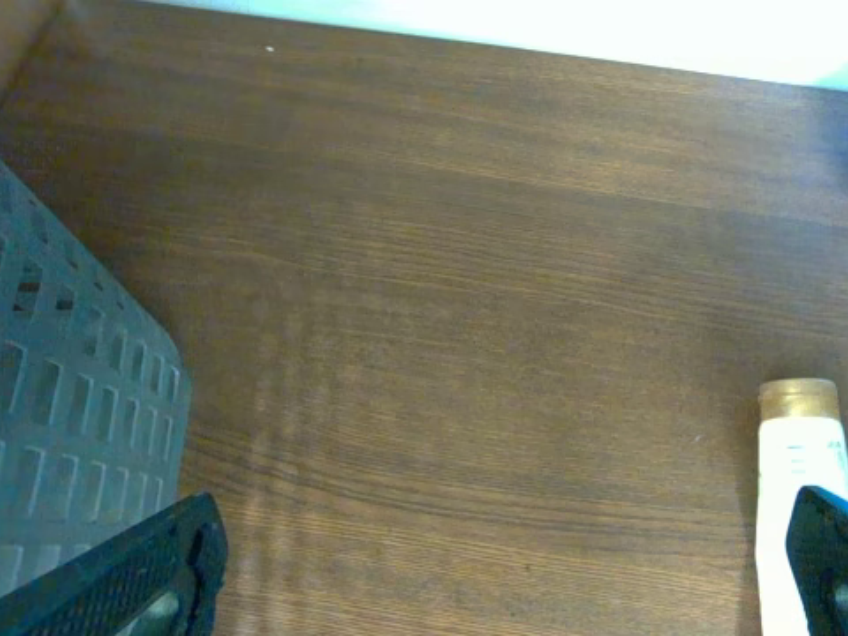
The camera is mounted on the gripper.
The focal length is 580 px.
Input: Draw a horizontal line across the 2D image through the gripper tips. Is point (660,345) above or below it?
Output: above
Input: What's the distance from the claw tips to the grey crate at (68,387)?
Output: around 26.6 cm
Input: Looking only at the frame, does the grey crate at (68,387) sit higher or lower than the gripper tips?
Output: higher
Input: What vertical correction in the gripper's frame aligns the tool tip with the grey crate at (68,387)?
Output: 7.2 cm down
